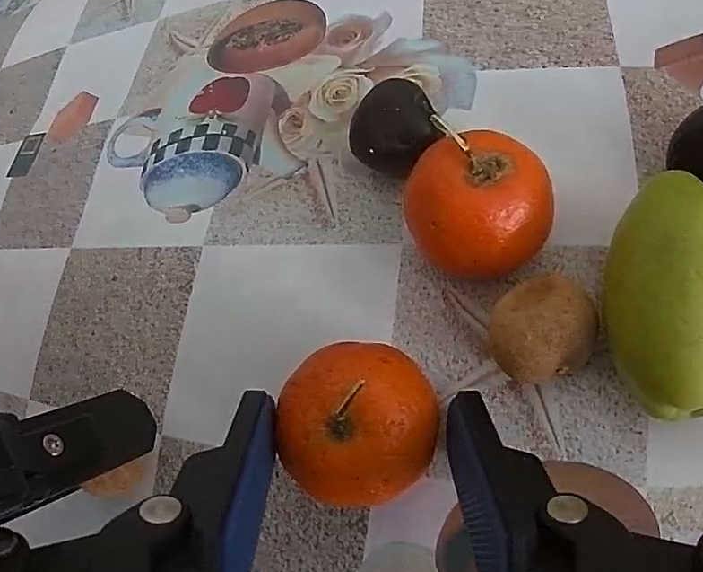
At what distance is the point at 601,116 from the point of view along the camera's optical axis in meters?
0.145

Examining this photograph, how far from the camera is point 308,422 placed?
0.110 meters

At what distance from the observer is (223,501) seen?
80mm

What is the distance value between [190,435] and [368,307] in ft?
0.209

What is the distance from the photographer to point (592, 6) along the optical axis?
15.8 centimetres

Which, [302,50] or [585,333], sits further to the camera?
[302,50]

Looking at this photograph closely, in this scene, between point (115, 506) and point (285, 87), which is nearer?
point (115, 506)

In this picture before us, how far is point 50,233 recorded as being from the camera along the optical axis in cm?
20.5

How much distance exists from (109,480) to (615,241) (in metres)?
0.145

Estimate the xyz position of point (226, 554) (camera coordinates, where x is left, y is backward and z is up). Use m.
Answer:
(0.018, -0.071, -0.039)

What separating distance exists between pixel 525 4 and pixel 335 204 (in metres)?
0.098

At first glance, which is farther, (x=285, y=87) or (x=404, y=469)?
(x=285, y=87)

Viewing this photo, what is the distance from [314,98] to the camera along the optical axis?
0.181 meters

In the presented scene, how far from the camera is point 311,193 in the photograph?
0.169m

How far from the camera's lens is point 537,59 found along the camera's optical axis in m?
0.159

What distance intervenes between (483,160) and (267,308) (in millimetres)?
75

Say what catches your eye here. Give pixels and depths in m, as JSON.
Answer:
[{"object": "kiwi", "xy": [543, 326], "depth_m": 0.110}, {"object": "green mango", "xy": [685, 294], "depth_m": 0.090}, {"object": "orange", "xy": [359, 424], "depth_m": 0.107}]

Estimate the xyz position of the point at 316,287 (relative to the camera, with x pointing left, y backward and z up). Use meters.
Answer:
(0.010, -0.155, -0.001)
